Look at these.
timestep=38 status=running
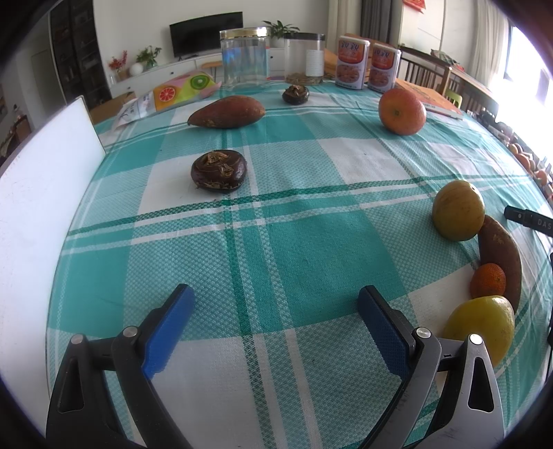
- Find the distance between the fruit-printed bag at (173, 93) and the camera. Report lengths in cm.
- 28.2 cm
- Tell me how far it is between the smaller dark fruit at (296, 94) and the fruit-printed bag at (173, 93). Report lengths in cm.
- 20.8 cm
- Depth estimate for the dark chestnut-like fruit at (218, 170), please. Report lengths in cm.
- 15.2 cm
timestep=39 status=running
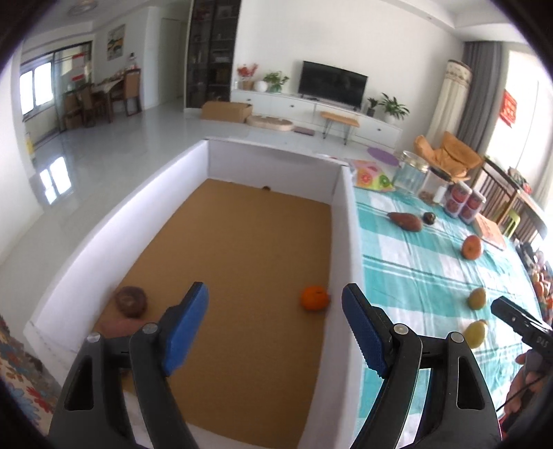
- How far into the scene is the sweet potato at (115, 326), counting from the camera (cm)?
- 19.0 cm
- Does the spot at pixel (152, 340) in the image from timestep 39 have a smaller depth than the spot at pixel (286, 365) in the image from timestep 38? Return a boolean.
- true
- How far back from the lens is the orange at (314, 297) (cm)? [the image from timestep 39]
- 25.6 cm
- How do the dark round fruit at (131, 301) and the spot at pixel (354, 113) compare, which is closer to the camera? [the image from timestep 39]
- the dark round fruit at (131, 301)
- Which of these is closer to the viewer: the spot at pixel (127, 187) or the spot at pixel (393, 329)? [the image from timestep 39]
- the spot at pixel (393, 329)
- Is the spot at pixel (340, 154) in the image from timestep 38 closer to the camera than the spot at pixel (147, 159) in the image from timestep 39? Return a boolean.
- true
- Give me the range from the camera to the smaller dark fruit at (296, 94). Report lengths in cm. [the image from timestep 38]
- 26.5 cm
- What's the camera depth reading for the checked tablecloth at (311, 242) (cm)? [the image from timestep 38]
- 13.5 cm
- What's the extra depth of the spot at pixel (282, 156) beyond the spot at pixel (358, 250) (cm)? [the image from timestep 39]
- 17.7 cm
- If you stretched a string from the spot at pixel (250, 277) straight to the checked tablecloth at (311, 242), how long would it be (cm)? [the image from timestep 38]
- 4.4 cm
